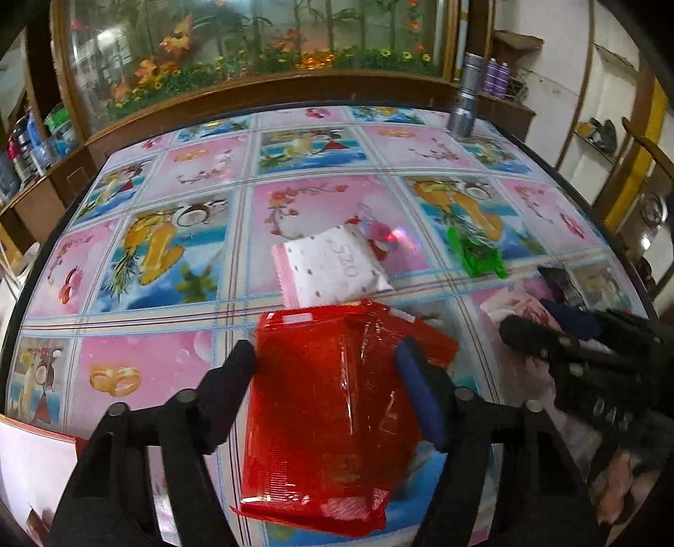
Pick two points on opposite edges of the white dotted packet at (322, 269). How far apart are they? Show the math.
True span ≈ 6.2 cm
Edge pixels: (278, 282), (374, 255)
Span in pixels = √((374 − 278)² + (282 − 255)²) = 100 px
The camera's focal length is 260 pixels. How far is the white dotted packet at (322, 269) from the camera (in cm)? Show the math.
Distance from the camera = focal length × true span ÷ span in pixels = 260 × 6.2 ÷ 100 = 16.1 cm
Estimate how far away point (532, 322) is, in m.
0.11
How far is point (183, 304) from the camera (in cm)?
15.8
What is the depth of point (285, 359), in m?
0.11
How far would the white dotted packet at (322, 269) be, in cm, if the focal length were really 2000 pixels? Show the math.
Distance from the camera = focal length × true span ÷ span in pixels = 2000 × 6.2 ÷ 100 = 124.0 cm
